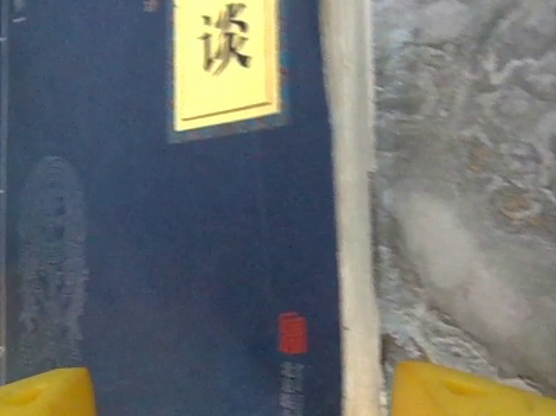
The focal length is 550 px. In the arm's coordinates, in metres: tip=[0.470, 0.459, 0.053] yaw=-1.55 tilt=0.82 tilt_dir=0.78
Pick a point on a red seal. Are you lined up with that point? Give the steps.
Red seal: at (291, 334)
Spot straight below the gripper: (278, 378)
Error right in the picture: about 0.004 m
Error up in the picture: about 0.009 m
Picture right, in the arm's axes = (cos(yaw), sin(yaw)) = (cos(-1.55), sin(-1.55)) = (0.021, -1.000)
Picture up, in the arm's axes = (-sin(yaw), cos(yaw)) = (1.000, 0.021)
Move = error right * picture right + error up * picture up = 0.004 * (0.021, -1.000) + 0.009 * (1.000, 0.021) = (0.009, -0.004) m
New position = tip + move = (0.470, 0.459) + (0.009, -0.004) = (0.479, 0.455) m
Distance to move = sqrt(0.009^2 + (-0.004)^2) = 0.010 m
Lined up (within 0.02 m)? 0.010 < 0.02, so yes
